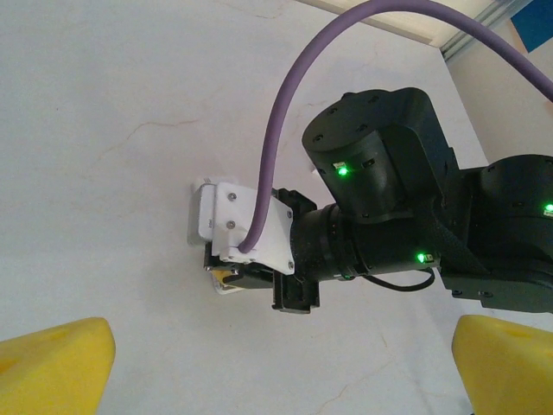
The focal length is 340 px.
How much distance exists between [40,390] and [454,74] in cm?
101.5

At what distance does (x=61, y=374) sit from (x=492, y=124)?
935 mm

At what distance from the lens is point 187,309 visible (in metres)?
0.334

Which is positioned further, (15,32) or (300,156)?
(300,156)

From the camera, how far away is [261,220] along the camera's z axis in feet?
0.652

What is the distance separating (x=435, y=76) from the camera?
2.487 ft

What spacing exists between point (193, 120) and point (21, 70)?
0.177m

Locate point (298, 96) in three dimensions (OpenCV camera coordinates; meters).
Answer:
(0.033, -0.170, 0.522)

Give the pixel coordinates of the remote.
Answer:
[219, 290]

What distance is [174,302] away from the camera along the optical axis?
33.1 cm

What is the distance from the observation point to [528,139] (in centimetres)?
72.9

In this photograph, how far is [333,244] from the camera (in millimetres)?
246

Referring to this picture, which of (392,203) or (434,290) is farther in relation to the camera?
(434,290)

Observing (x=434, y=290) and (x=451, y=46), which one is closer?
(x=434, y=290)

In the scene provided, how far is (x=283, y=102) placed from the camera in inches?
6.59

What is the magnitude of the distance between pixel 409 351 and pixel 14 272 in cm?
44.6

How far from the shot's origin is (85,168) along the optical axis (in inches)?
13.30

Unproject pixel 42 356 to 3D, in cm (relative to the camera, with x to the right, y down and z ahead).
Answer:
(-4.8, 3.1, 6.9)
